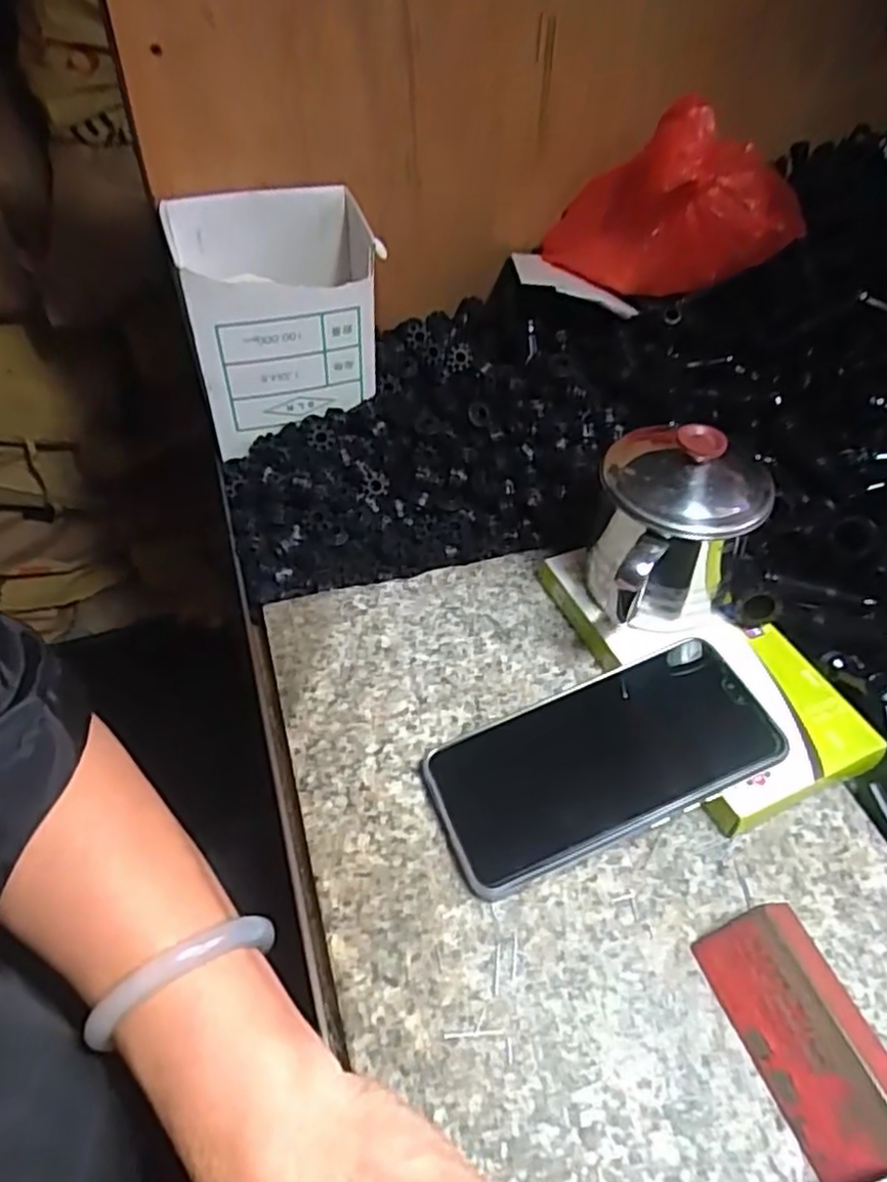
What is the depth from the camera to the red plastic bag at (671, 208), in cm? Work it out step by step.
Opposite edges: (545, 262), (712, 108)
Actual size across the line of sight ≈ 14.9 cm
Size in the image = √((712 - 545)² + (262 - 108)²) = 227 px
Focal length ≈ 720 px
Distance from the camera = focal length × actual size / size in the image = 720 × 14.9 / 227 = 47.3 cm
